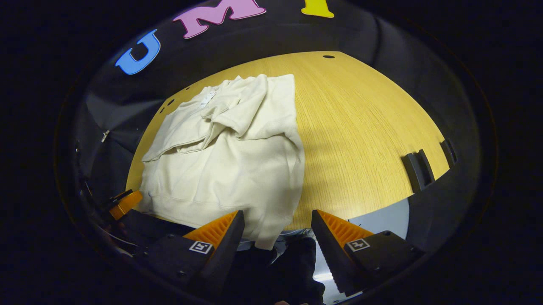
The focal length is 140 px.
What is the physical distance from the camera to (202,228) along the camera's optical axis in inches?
3.70

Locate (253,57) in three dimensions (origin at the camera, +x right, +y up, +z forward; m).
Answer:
(-0.096, 0.578, 0.519)

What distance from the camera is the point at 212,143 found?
275 mm

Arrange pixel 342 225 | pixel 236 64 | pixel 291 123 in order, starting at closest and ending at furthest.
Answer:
pixel 342 225
pixel 291 123
pixel 236 64

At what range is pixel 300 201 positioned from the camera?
183 mm

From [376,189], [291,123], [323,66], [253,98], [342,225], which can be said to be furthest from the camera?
[323,66]

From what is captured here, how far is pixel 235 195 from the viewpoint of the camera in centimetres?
19.8

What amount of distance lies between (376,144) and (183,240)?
29.7 centimetres

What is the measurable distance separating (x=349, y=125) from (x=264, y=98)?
0.21 metres

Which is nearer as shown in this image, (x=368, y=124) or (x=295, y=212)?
(x=295, y=212)

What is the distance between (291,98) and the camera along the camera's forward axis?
0.28 meters

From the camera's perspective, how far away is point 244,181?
206 millimetres

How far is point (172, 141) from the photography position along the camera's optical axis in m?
0.27

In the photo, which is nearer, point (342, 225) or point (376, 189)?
point (342, 225)

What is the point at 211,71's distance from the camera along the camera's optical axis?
548mm

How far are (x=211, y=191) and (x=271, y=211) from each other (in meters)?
0.11

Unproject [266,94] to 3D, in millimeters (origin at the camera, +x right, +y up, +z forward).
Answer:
(-15, 176, 311)

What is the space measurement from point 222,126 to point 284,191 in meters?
0.18

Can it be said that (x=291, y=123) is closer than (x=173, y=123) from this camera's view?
Yes

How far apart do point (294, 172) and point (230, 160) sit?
0.381 feet

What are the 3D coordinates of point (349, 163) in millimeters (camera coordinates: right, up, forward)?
(122, -13, 189)

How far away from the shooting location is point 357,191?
16.5 cm

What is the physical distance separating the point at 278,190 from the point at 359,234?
13.1cm
